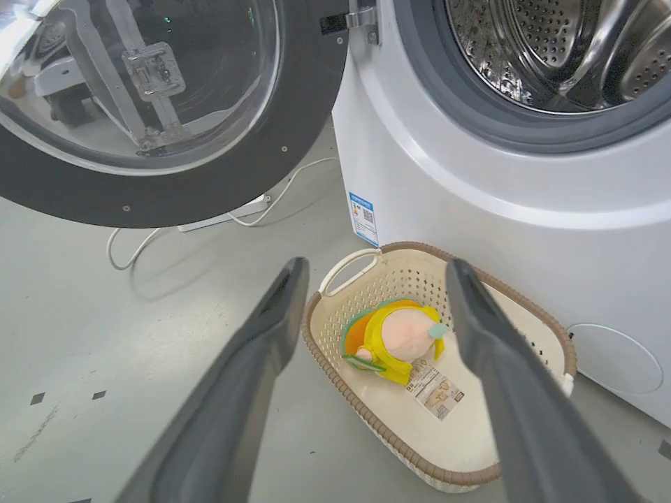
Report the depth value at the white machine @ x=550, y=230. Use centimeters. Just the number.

36.3

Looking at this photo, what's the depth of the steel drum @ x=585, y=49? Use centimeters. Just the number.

53.8

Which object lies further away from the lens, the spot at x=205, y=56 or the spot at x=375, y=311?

spot at x=375, y=311

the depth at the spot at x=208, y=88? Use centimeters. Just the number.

41.1

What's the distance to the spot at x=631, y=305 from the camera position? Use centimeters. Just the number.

33.0

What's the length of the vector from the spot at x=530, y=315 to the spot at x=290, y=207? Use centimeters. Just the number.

68.1

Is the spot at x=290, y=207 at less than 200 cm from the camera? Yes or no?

Yes.

